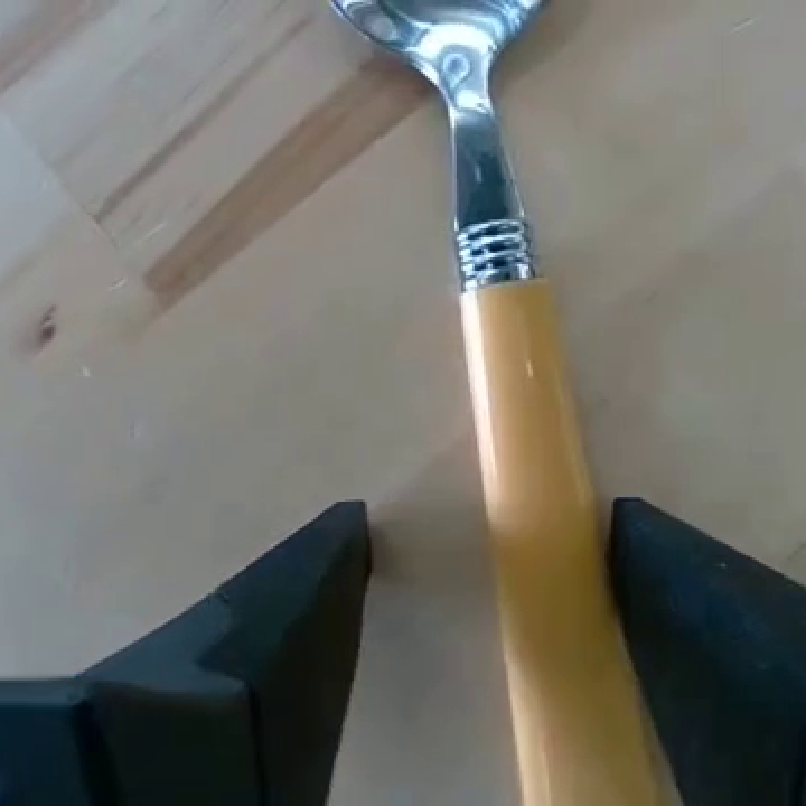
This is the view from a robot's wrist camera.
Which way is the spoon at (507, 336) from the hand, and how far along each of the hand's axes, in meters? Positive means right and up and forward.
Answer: (+0.000, +0.031, -0.001)
